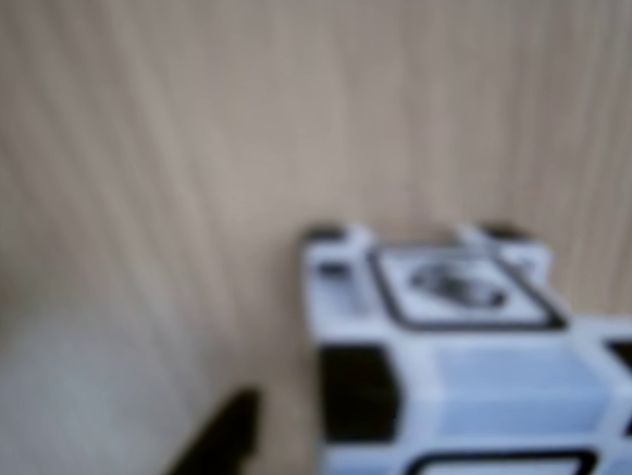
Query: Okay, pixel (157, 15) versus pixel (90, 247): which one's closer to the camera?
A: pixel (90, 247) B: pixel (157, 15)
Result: B: pixel (157, 15)
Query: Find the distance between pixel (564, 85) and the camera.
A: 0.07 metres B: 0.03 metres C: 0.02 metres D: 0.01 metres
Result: A: 0.07 metres
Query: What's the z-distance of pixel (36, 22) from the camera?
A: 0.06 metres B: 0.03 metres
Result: A: 0.06 metres
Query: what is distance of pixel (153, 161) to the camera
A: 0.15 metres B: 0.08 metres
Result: B: 0.08 metres
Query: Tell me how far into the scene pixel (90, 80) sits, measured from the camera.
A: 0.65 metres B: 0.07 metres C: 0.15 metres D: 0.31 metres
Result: B: 0.07 metres
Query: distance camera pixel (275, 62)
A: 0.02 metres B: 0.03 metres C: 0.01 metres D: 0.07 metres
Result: D: 0.07 metres
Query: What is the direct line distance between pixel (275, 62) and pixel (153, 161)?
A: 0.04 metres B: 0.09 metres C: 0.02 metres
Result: A: 0.04 metres
